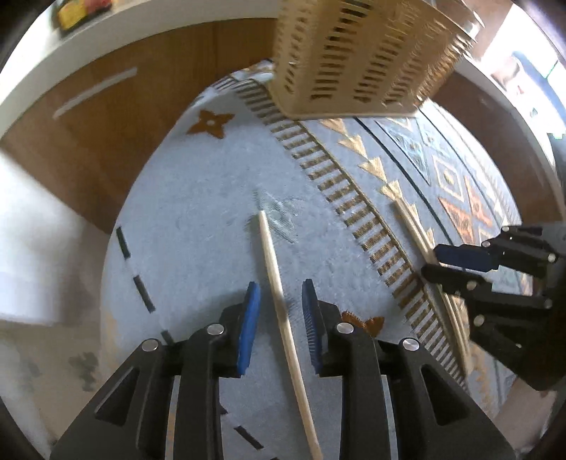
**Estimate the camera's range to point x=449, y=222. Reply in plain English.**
From where the picture was taken, point x=449, y=222 is about 0.169 m away.

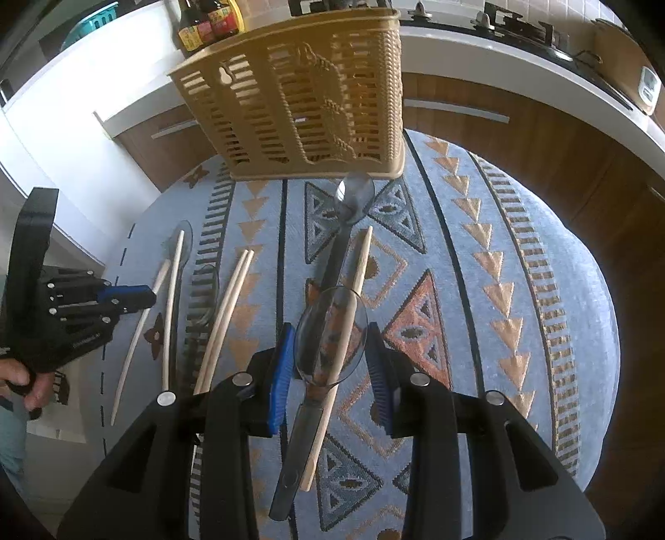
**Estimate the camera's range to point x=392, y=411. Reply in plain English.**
From where the picture was taken, point x=392, y=411 is about 0.067 m away.

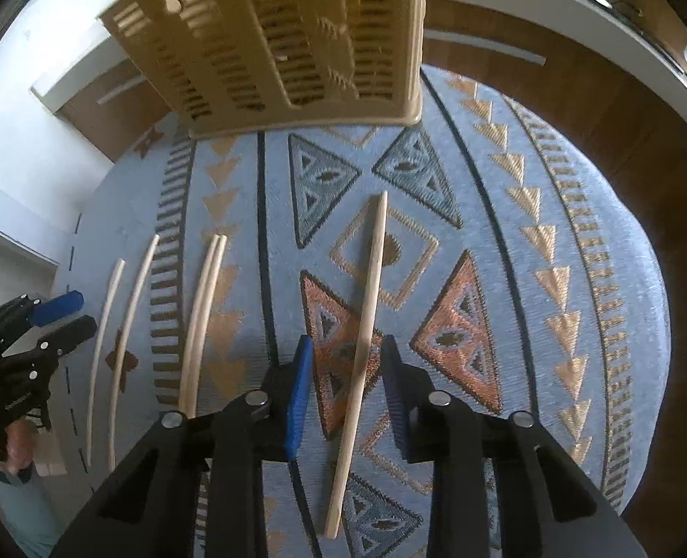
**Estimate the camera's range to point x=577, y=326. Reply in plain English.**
From where the picture was taken, point x=577, y=326 is about 0.119 m away.

